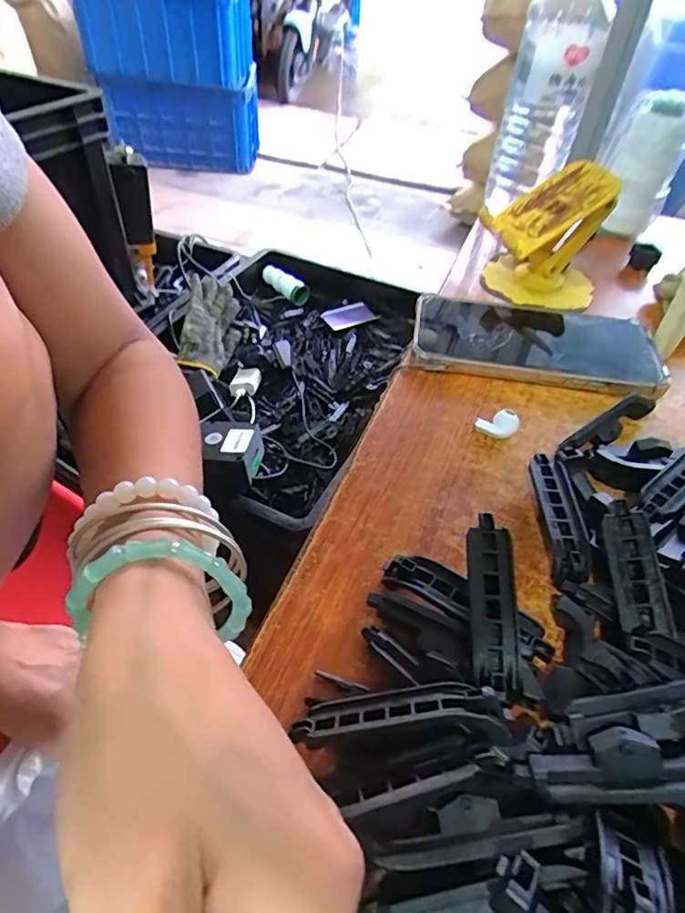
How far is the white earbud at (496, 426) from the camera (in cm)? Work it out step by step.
Endpoints: (475, 430), (517, 415)
Actual size: about 2.7 cm
Size in pixels = sqrt((517 - 475)^2 + (430 - 415)^2) = 45 px
Focal length: about 530 px
Depth = focal length * actual size / size in pixels = 530 * 2.7 / 45 = 31.8 cm
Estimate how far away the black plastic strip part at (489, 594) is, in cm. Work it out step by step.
Endpoints: (489, 513), (498, 693)
Actual size: about 7.3 cm
Size in pixels = sqrt((498 - 489)^2 + (693 - 513)^2) = 180 px
Depth = focal length * actual size / size in pixels = 530 * 7.3 / 180 = 21.5 cm
